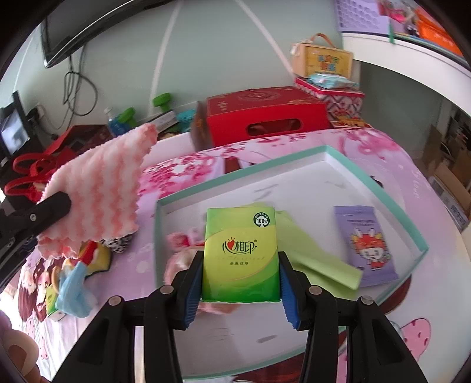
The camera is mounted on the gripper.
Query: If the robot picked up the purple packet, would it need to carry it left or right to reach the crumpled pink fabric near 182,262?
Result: left
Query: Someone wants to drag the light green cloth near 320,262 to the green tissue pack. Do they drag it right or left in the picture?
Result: left
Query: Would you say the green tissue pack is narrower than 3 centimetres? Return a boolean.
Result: false
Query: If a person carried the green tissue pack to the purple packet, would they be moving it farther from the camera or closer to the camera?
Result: farther
